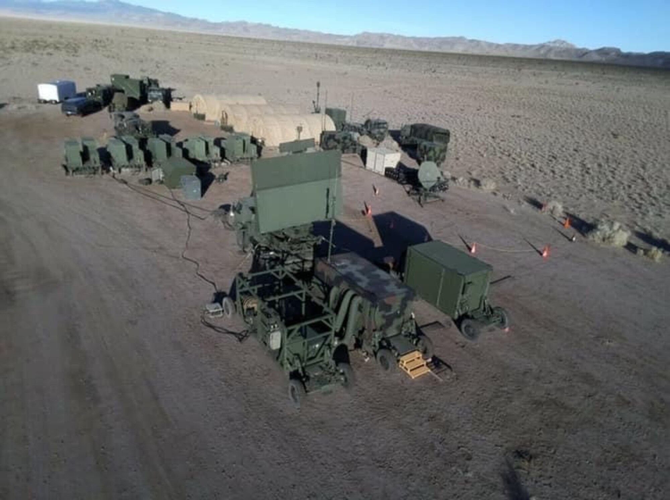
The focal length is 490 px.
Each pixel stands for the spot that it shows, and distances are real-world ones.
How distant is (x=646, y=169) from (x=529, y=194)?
44.3 ft

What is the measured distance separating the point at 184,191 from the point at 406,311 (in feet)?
55.4

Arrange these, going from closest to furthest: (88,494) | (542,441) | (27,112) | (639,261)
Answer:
1. (88,494)
2. (542,441)
3. (639,261)
4. (27,112)

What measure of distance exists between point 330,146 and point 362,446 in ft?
90.6

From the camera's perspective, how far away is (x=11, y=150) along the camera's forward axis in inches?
1315

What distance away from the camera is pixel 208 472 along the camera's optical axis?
10.9 m

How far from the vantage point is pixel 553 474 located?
11.5m

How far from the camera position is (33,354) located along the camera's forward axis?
46.1 feet

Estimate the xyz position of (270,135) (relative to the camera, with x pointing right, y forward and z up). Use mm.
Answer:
(-4797, 36656, 8542)

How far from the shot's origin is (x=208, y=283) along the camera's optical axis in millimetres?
18406

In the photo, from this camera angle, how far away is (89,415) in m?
12.2

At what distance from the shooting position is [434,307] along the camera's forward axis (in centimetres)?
1747

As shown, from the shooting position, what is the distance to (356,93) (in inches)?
2763

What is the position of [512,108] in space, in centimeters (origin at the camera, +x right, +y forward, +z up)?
(2345, 6469, 1874)

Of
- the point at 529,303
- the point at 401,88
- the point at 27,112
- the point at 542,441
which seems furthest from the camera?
the point at 401,88

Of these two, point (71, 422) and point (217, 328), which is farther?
point (217, 328)

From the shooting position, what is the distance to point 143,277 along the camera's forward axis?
60.6ft

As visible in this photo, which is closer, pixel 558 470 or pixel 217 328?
pixel 558 470

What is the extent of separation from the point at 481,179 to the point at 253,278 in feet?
67.8

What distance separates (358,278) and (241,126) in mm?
27854

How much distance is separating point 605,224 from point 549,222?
105 inches

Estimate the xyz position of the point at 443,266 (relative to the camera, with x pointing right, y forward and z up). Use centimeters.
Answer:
(363, 1642, -56)

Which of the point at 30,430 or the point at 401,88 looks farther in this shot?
the point at 401,88
